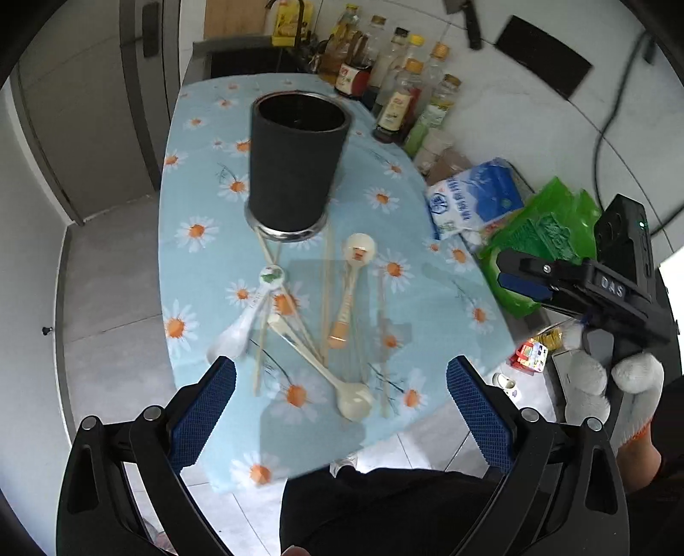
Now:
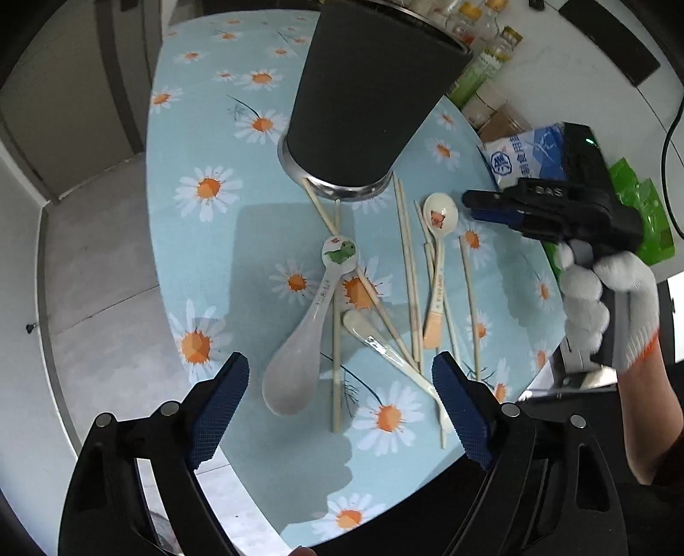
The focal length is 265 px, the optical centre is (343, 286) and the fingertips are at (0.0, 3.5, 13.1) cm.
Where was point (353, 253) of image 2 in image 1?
[279, 276]
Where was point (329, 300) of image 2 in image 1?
[258, 305]
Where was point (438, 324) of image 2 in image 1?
[343, 331]
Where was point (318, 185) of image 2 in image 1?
[267, 231]
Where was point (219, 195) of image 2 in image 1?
[203, 236]
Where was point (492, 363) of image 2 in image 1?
[403, 371]
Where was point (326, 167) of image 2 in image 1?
[269, 219]
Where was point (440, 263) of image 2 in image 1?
[352, 286]
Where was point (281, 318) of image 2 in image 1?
[229, 316]
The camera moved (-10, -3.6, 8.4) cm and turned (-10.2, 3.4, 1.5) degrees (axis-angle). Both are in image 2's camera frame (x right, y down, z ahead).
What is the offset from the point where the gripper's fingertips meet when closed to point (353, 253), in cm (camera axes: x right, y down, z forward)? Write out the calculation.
Match in image 1: (279, 276)
Lens distortion: small
Corrected for the turn = (279, 276) rotated by (10.2, -3.4, -1.5) degrees = (260, 229)
Shift in x = 260 - 353 = -93 px
Pixels from centre = 260 - 343 = -83 px
Depth = (focal length * move right - pixels from centre * move ahead) / shift = (265 * (-10) - (-83) * 8.4) / (-93) = (-2650 - (-697.2)) / (-93) = -1952.8 / (-93) = 21.0 cm
Right of the camera = (x - centre x) * depth / focal length = (353 - 343) * 21.0 / 265 = 0.8 cm
Down from the camera = (y - centre y) * depth / focal length = (253 - 286) * 21.0 / 265 = -2.6 cm
Offset = (right, down, depth) - fingertips = (0.8, -2.6, 21.0) - (0.0, 3.5, 13.1) = (0.8, -6.1, 7.9) cm
Between the fingers? no
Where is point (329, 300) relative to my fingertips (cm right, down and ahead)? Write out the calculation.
Match in image 1: (258, 305)
Lens distortion: small
Corrected for the turn = (258, 305) rotated by (10.2, -3.4, -1.5) degrees = (240, 260)
Shift in x = 240 - 329 = -89 px
Pixels from centre = 240 - 343 = -103 px
Depth = (focal length * move right - pixels from centre * move ahead) / shift = (265 * (-10) - (-103) * 8.4) / (-89) = (-2650 - (-865.2)) / (-89) = -1784.8 / (-89) = 20.1 cm
Right of the camera = (x - centre x) * depth / focal length = (329 - 343) * 20.1 / 265 = -1.1 cm
Down from the camera = (y - centre y) * depth / focal length = (300 - 286) * 20.1 / 265 = 1.1 cm
Offset = (right, down, depth) - fingertips = (-1.1, 1.1, 20.1) - (0.0, 3.5, 13.1) = (-1.1, -2.4, 7.0) cm
Between the fingers? no
